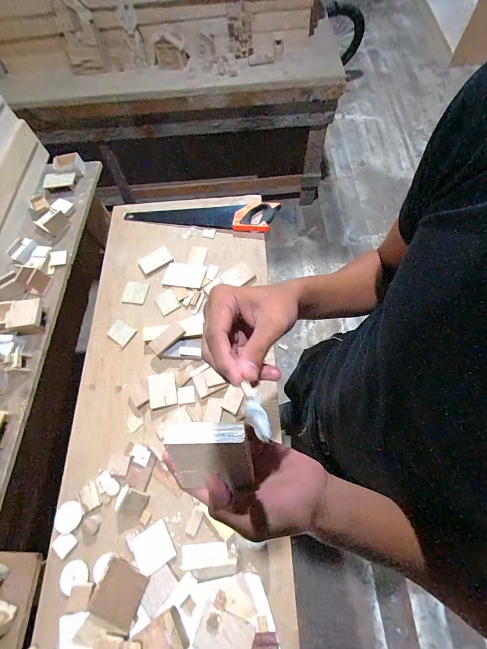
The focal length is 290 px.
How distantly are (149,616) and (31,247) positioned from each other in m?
0.999

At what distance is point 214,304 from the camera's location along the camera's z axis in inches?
10.31

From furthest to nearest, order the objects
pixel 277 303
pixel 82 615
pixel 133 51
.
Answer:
1. pixel 133 51
2. pixel 82 615
3. pixel 277 303

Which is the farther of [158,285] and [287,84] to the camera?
[287,84]

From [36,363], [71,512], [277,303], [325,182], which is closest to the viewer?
[277,303]

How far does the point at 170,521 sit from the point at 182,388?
0.290 m

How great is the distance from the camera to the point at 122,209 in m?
1.006

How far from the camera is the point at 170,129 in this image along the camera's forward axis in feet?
4.575

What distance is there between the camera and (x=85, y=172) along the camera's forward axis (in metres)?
1.031

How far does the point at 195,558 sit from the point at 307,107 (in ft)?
5.814

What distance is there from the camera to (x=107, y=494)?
0.658m

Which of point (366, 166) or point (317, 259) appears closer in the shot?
point (317, 259)

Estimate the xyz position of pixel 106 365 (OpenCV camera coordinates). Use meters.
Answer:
(-0.376, 0.111, 0.786)

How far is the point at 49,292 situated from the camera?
85.5 centimetres

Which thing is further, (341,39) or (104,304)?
(341,39)

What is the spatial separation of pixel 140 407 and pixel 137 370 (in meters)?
0.109

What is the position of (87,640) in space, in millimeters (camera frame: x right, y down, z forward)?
(-291, 590, 534)

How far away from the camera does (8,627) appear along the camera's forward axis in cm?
54.7

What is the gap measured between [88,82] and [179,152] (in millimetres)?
513

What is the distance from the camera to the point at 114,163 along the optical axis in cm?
156.3

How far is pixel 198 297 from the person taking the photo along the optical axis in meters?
0.838

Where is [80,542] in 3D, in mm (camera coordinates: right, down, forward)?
(-351, 470, 619)

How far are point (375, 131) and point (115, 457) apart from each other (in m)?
2.643
